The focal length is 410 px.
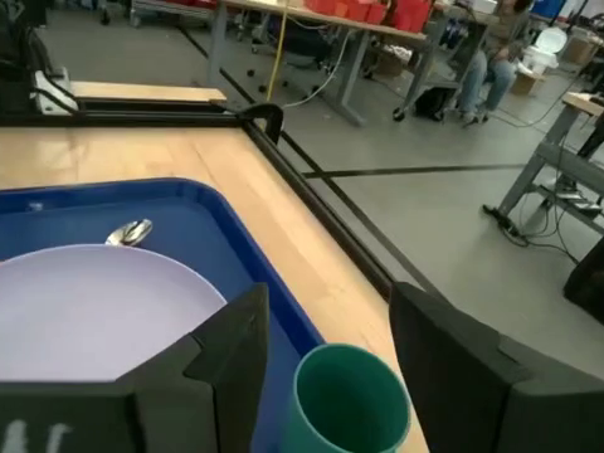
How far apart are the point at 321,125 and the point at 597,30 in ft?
12.068

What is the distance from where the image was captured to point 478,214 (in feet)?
8.729

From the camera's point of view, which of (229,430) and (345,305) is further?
(345,305)

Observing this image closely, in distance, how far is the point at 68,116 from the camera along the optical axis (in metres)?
0.593

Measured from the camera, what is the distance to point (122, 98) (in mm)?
684

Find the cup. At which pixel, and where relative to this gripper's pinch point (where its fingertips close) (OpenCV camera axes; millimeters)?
(352, 397), offset (30, 106, 189)

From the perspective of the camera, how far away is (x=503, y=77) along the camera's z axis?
12.236 ft

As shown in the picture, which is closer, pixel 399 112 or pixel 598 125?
pixel 598 125

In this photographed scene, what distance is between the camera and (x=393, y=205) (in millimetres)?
2459

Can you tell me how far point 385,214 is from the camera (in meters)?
2.358

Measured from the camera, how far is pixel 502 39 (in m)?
3.496

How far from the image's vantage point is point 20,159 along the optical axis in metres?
0.511

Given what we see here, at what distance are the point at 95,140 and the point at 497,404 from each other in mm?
649

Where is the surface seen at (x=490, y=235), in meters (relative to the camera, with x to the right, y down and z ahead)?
(1.133, 0.057, 2.478)

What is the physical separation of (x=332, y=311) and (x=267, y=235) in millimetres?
136

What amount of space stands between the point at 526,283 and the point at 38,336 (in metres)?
2.340

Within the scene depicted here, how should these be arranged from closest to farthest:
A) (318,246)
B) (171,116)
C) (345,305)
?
(345,305), (318,246), (171,116)

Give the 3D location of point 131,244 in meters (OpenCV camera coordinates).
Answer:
(-0.185, 0.020, 0.434)
